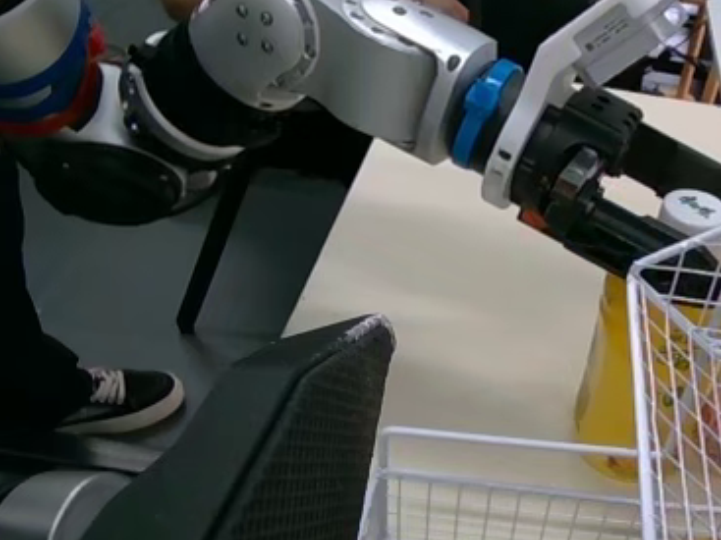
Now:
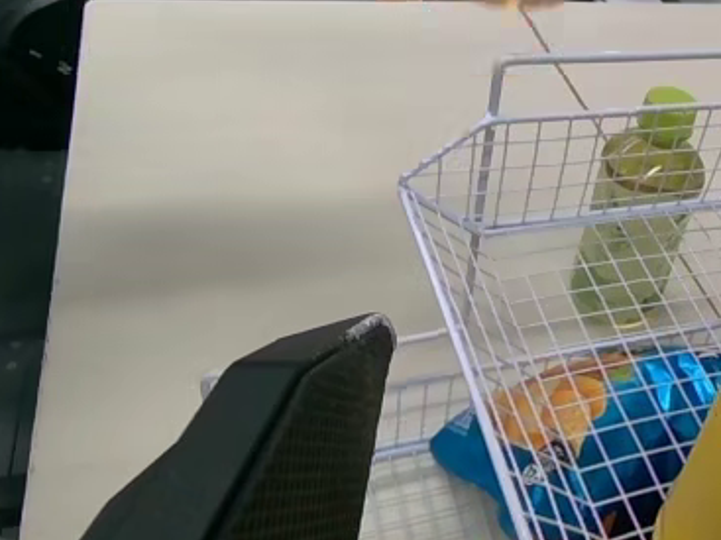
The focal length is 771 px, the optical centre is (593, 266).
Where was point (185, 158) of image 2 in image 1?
[448, 210]
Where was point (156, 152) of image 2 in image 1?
[424, 199]
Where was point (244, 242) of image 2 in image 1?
[475, 302]
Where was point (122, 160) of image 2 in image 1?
[394, 200]
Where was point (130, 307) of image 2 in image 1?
hidden
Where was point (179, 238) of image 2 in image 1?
[418, 284]
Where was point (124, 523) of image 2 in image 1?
on the gripper
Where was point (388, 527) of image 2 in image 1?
out of view
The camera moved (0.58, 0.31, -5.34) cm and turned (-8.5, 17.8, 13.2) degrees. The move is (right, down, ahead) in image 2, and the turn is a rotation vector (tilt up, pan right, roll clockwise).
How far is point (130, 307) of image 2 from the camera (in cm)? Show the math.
In image 1: hidden, so can't triangulate
Depth by eye ≈ 43.8 cm
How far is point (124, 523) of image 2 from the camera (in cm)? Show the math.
In image 1: it moves with the camera, so can't triangulate
Depth by eye ≈ 5.9 cm
